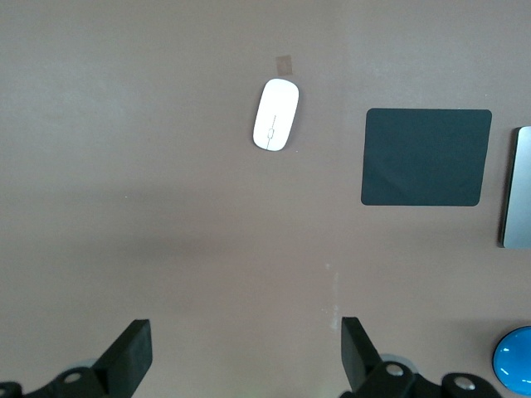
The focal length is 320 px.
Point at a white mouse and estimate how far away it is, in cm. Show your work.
Pixel: (277, 107)
Opposite edges: (266, 149), (284, 79)
Apparent span = sqrt((284 - 266)^2 + (149 - 79)^2) = 72 px
Actual span: about 11.3 cm
Distance = focal length * actual span / apparent span = 320 * 11.3 / 72 = 50.2 cm
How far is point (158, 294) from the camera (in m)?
0.60
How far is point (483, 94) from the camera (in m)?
0.52
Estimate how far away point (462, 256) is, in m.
0.57
